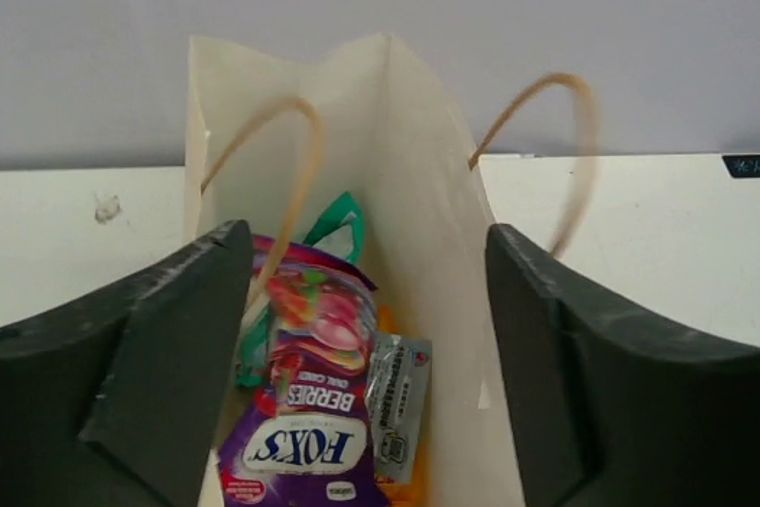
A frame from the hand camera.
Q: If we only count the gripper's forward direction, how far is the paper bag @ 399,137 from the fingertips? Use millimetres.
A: 156
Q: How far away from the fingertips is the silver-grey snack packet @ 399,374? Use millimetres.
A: 246
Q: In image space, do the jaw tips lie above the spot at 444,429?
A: yes
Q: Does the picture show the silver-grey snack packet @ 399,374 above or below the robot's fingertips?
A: below
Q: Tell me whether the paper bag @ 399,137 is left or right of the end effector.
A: right
